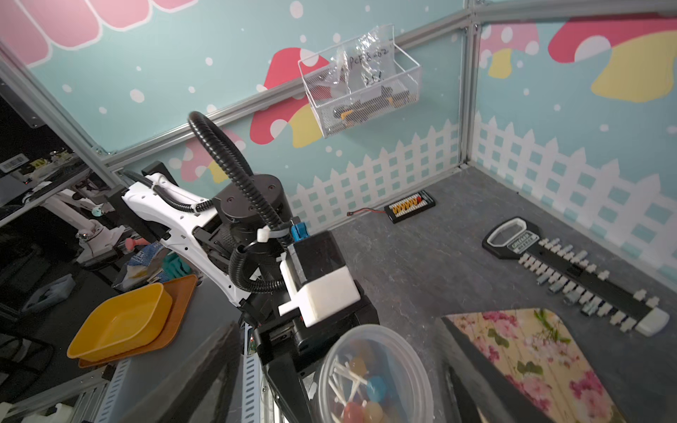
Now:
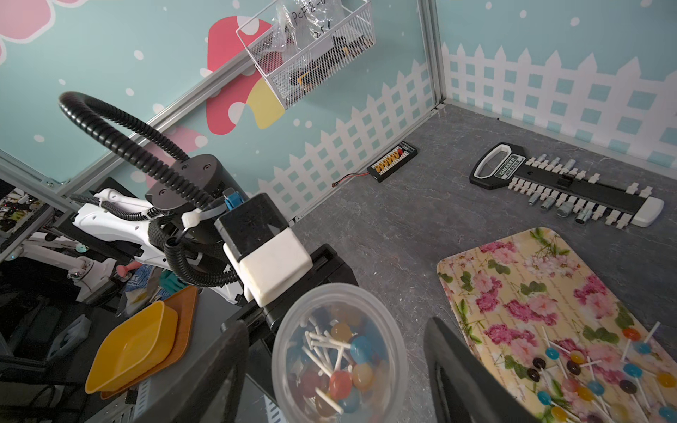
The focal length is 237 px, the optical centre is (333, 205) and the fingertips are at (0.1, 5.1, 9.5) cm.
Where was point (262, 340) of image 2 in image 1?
[290, 354]
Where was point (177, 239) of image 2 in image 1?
[245, 248]
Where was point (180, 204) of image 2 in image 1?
[246, 215]
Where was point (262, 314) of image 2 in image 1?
[290, 330]
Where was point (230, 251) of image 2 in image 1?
[288, 271]
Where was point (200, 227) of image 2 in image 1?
[267, 245]
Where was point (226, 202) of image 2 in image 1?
[292, 227]
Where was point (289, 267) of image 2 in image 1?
[343, 300]
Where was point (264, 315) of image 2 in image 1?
[293, 332]
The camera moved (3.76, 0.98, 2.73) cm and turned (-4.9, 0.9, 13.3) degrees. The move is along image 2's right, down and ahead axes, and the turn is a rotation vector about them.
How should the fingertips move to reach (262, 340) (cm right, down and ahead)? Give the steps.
Match in image 1: (290, 354)
Lens distortion: small
Corrected for the turn = (290, 354) rotated by (4.9, -0.9, -13.3) degrees = (320, 333)
Disparity in x = 320 − 262 = 58 px
Pixels from centre = 320 − 333 = -13 px
Depth = (focal length × move right − pixels from centre × move ahead) / disparity = (237 × 3.76 − (-13) × 2.73) / 58 = (891.12 − (-35.49)) / 58 = 926.61 / 58 = 16.0 cm
Right of the camera ≈ -4.8 cm
Down from the camera ≈ 8.5 cm
From the fingertips = (right, down, depth) − fingertips = (-4.8, 8.5, 16.0) − (0.1, 5.1, 9.5) = (-4.9, 3.4, 6.5) cm
Between the fingers? no
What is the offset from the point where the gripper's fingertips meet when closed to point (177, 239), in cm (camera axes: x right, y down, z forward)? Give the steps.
Match in image 1: (245, 248)
Lens distortion: small
Corrected for the turn = (245, 248) rotated by (4.9, -0.9, -13.3) degrees = (252, 247)
Disparity in x = 252 − 177 = 75 px
Pixels from centre = 252 − 333 = -81 px
Depth = (focal length × move right − pixels from centre × move ahead) / disparity = (237 × 3.76 − (-81) × 2.73) / 75 = (891.12 − (-221.13)) / 75 = 1112.25 / 75 = 14.8 cm
Right of the camera = (x − centre x) × depth / focal length = (177 − 333) × 14.8 / 237 = -9.7 cm
Down from the camera = (y − centre y) × depth / focal length = (239 − 205) × 14.8 / 237 = 2.1 cm
From the fingertips = (right, down, depth) − fingertips = (-9.7, 2.1, 14.8) − (0.1, 5.1, 9.5) = (-9.8, -3.0, 5.3) cm
Between the fingers? no
